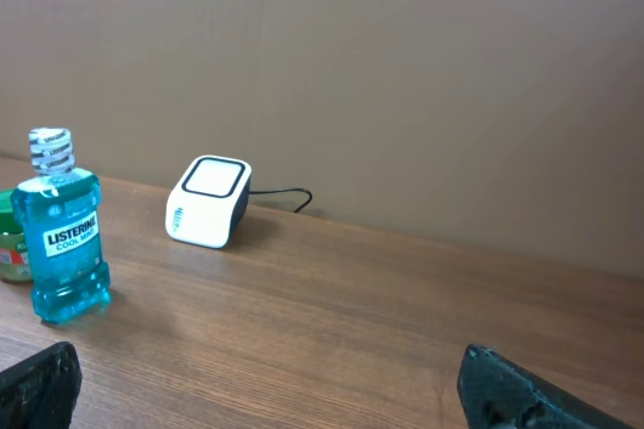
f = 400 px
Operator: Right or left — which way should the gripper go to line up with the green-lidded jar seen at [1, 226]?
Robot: left
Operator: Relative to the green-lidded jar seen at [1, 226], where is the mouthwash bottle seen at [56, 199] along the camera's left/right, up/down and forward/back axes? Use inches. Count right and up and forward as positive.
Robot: (3.4, 0.9, -2.3)
